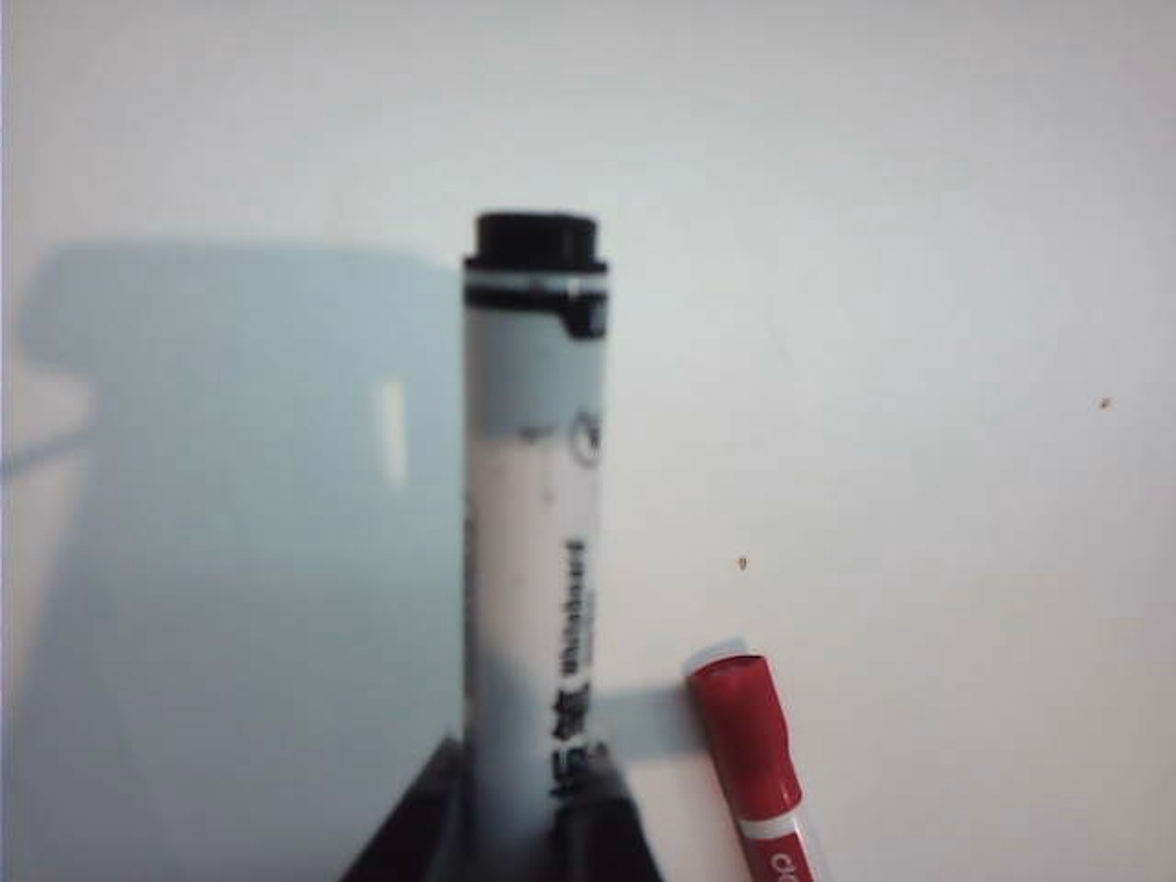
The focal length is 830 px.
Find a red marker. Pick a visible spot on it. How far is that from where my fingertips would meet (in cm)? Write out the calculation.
Where the fingertips would meet: pixel (522, 777), depth ≈ 9.5 cm
Red marker: pixel (732, 689), depth ≈ 17.7 cm
Ahead = object depth - fingertip depth = 17.7 - 9.5 = 8.2 cm
Right of the fingertips ≈ 3.6 cm
Down from the fingertips ≈ 1.4 cm
Distance = sqrt(ahead^2 + right^2 + down^2) = sqrt(8.2^2 + 3.6^2 + 1.4^2) = 9.1 cm
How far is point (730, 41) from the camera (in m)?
0.212
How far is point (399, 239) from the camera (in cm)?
18.2
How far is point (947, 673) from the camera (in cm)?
20.6
